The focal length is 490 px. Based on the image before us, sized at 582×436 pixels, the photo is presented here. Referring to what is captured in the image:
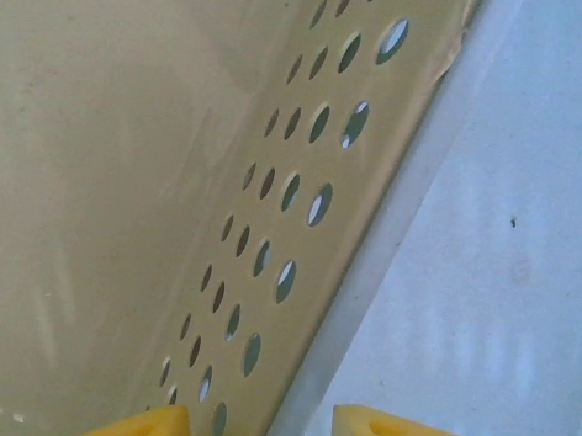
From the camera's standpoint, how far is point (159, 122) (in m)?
0.140

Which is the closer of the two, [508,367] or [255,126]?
[255,126]

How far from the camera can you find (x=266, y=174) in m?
0.119

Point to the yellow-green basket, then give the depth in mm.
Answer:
(56, 148), 133 mm

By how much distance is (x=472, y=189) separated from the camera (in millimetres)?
168

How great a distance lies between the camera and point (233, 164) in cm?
14.7

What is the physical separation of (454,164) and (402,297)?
0.048 metres

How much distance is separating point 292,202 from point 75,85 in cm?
7.6

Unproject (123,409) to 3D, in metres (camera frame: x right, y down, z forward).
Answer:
(-0.054, 0.063, 0.151)

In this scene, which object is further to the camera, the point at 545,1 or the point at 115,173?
the point at 545,1

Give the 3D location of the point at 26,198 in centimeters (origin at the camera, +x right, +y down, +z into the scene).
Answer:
(-7.5, -0.6, 13.3)

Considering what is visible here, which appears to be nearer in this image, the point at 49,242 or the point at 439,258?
the point at 49,242

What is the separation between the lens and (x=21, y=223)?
0.438 ft

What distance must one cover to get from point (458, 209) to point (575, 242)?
2.05 inches

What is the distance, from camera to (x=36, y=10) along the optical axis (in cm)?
12.7

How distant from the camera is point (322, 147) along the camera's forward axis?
0.317 feet

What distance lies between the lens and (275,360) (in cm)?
8.0

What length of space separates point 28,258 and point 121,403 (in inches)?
2.17
